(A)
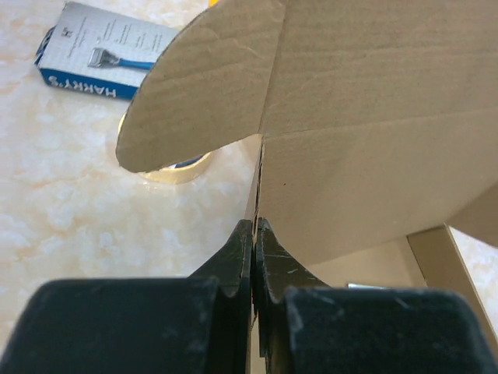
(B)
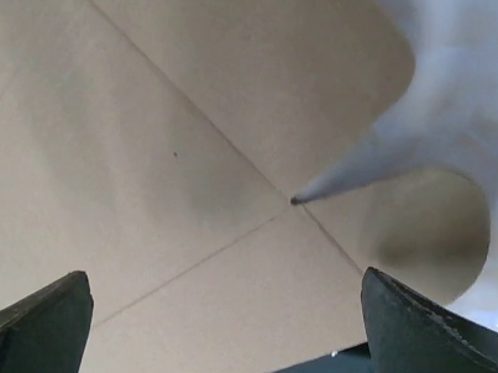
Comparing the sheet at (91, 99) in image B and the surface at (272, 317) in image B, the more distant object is the surface at (272, 317) in image B.
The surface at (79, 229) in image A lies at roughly 12.4 in from the camera.
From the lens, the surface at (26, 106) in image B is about 6.8 in away.
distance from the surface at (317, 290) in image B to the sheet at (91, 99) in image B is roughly 4.1 in
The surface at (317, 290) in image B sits 7.0 in from the camera.
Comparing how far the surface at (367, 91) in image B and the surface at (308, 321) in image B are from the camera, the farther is the surface at (308, 321) in image B.
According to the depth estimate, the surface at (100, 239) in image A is 12.5 in from the camera.
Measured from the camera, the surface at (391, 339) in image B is 4.7 in away.
